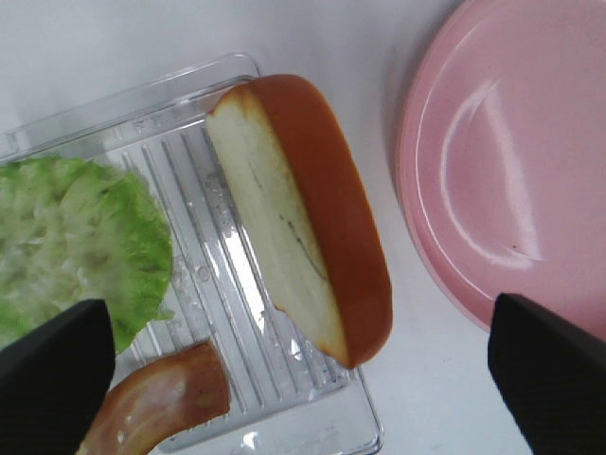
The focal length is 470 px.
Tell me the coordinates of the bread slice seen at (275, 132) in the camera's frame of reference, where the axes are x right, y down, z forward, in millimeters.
[-7, -20, 127]
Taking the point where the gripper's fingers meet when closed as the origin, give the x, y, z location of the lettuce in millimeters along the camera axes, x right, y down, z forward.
[-109, -18, 117]
